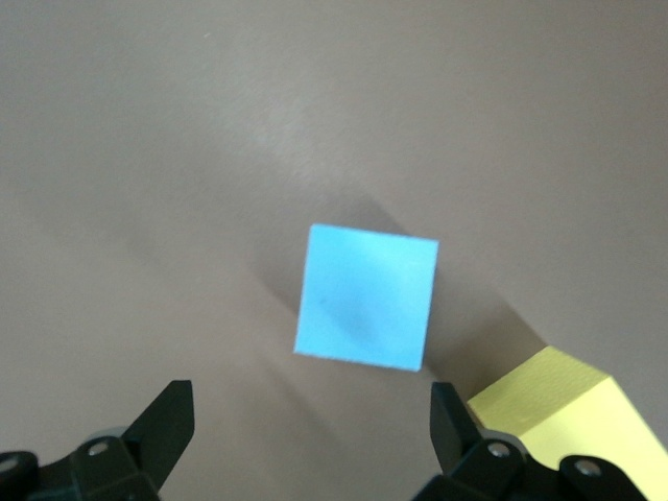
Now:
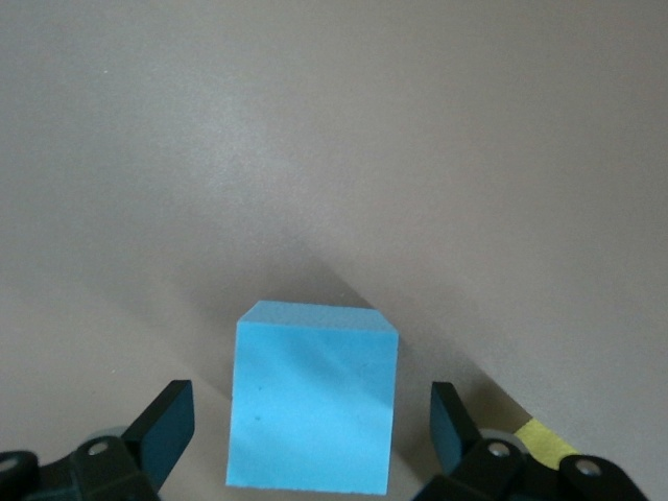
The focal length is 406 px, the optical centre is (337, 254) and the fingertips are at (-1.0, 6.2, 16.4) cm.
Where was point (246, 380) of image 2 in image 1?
[318, 276]
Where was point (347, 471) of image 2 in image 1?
[389, 349]
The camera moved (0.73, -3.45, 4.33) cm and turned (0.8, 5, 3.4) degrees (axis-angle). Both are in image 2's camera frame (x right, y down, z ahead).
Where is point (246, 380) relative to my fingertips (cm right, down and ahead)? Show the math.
Same point in image 1: (318, 276)
Lens distortion: small
Corrected for the turn = (318, 276) rotated by (-0.8, -5, -3.4) degrees = (284, 284)
Parallax in y = 284 - 380 = -96 px
Pixels from centre = 284 - 254 = 30 px
Depth = (focal length × move down - pixels from centre × move ahead) / parallax = (406 × (-3.45) - 30 × 4.33) / (-96) = (-1400.7 - 129.9) / (-96) = -1530.6 / (-96) = 15.9 cm
Right of the camera = (x - centre x) × depth / focal length = (246 - 337) × 15.9 / 406 = -3.6 cm
Down from the camera = (y - centre y) × depth / focal length = (380 - 254) × 15.9 / 406 = 4.9 cm
From the fingertips = (right, down, depth) - fingertips = (-3.6, 4.9, 15.9) - (-1.0, 6.2, 16.4) = (-2.6, -1.3, -0.5) cm
Is that point where the fingertips would close? maybe
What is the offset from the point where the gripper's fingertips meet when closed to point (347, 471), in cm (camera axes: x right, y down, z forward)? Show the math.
Same point in image 1: (389, 349)
Lens distortion: small
Corrected for the turn = (389, 349) rotated by (-0.8, -5, -3.4) degrees = (359, 352)
Parallax in y = 352 - 471 = -119 px
Pixels from centre = 352 - 254 = 98 px
Depth = (focal length × move down - pixels from centre × move ahead) / parallax = (406 × (-3.45) - 98 × 4.33) / (-119) = (-1400.7 - 424.34) / (-119) = -1825.04 / (-119) = 15.3 cm
Right of the camera = (x - centre x) × depth / focal length = (347 - 337) × 15.3 / 406 = 0.4 cm
Down from the camera = (y - centre y) × depth / focal length = (471 - 254) × 15.3 / 406 = 8.2 cm
From the fingertips = (right, down, depth) - fingertips = (0.4, 8.2, 15.3) - (-1.0, 6.2, 16.4) = (1.4, 2.0, -1.1) cm
Is that point where the fingertips would close? no
